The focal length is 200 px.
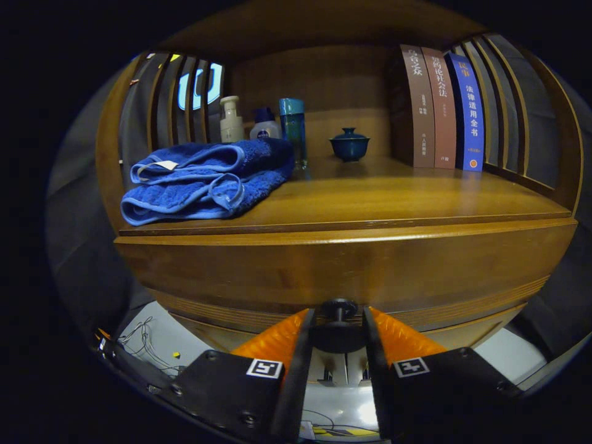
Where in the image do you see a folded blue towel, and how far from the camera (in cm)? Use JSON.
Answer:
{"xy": [205, 179], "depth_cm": 16.1}

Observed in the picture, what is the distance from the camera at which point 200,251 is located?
5.31 inches

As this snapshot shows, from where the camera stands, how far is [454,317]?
0.116m

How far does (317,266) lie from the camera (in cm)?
11.9

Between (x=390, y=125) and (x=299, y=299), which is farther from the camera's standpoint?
(x=390, y=125)

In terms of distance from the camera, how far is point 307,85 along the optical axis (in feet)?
1.166

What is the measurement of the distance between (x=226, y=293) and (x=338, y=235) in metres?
0.106

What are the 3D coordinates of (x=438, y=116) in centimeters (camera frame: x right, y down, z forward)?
(19.2, -18.4, 20.0)

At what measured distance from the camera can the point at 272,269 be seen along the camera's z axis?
0.417ft

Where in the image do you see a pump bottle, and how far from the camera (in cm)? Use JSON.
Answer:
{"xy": [231, 119], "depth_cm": 30.8}

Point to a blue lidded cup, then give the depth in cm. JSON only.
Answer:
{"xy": [349, 145], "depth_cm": 29.9}

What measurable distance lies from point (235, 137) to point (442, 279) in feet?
1.224

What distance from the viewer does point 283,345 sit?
0.089 m

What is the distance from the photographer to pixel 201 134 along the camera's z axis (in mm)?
342

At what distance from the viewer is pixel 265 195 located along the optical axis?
189 millimetres

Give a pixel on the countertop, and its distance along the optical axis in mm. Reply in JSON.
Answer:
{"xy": [409, 197], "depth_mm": 142}

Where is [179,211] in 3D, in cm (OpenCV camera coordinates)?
(-10.7, -1.2, 16.2)

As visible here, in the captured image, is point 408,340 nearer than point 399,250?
Yes

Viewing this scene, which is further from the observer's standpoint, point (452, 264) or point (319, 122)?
point (319, 122)

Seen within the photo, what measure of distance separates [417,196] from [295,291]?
0.128 meters

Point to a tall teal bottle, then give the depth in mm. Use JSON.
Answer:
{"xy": [293, 131], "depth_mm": 294}

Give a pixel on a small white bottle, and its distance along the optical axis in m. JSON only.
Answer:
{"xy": [264, 125], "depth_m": 0.320}

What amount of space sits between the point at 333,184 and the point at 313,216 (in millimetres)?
85
